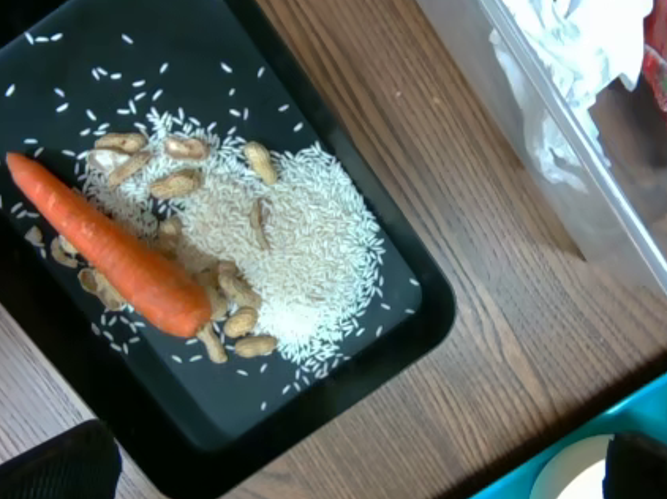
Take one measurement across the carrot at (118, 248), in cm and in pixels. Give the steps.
True span ≈ 12.9 cm
Edge pixels: (26, 156), (198, 328)
Span in the image = sqrt((198 - 26)^2 + (328 - 156)^2) = 243 px
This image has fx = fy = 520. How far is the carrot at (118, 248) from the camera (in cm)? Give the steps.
Distance from the camera = focal length * true span / span in the image = 520 * 12.9 / 243 = 27.6 cm
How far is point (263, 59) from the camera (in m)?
0.278
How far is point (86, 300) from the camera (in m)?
0.287
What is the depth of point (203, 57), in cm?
27.6
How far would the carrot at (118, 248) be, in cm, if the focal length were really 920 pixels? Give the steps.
Distance from the camera = focal length * true span / span in the image = 920 * 12.9 / 243 = 48.8 cm
